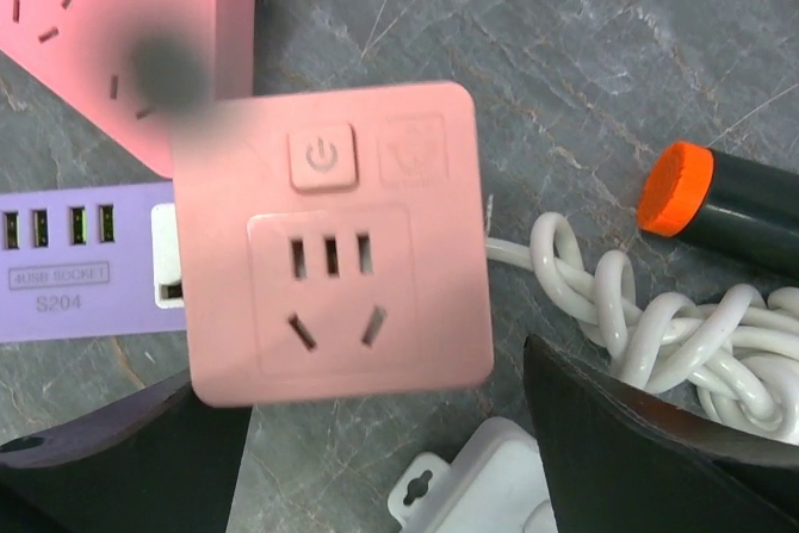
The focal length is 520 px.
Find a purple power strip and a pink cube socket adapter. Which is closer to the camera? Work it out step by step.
Purple power strip: at (57, 273), depth ≈ 16.4 cm
Pink cube socket adapter: at (328, 179), depth ≈ 9.6 cm
Compare the depths: 9.6 < 16.4
Closer: pink cube socket adapter
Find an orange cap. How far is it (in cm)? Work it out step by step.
Location: (680, 179)
Edges: (657, 233), (694, 144)
Size in the image = √((694 - 657)² + (233 - 144)²) = 96 px
True size ≈ 3.1 cm
Depth = focal length · true size / size in the image = 520 · 3.1 / 96 = 16.8 cm
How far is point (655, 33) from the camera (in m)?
0.200
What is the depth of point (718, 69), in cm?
19.9
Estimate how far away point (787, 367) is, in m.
0.154
